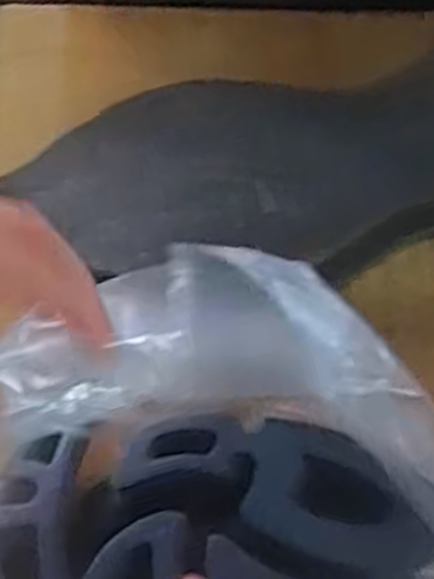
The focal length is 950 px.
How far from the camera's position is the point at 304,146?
1.594 ft

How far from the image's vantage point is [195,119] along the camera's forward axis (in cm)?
48.1

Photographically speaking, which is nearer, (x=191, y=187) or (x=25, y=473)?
(x=25, y=473)

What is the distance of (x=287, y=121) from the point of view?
488mm

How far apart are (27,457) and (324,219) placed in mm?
186

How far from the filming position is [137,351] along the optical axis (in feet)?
1.184

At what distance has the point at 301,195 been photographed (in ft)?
1.570

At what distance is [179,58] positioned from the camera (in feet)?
1.864

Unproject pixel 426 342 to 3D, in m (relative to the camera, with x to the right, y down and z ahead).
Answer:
(0.112, 0.029, 0.508)

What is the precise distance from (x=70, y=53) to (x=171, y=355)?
10.83 inches

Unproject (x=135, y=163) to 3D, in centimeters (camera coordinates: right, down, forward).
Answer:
(-4.1, -6.3, 47.6)

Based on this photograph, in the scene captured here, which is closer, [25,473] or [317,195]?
[25,473]

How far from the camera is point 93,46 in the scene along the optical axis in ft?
1.865

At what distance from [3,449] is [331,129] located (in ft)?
0.750

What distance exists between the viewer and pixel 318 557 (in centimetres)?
42.6

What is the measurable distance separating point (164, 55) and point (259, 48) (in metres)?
0.057

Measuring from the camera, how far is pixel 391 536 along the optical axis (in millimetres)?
423

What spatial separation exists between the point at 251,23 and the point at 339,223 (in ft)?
0.509

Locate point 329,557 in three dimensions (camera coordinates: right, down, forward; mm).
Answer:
(51, 122, 426)

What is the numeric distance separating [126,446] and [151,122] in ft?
0.533

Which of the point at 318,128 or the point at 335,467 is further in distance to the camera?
the point at 318,128
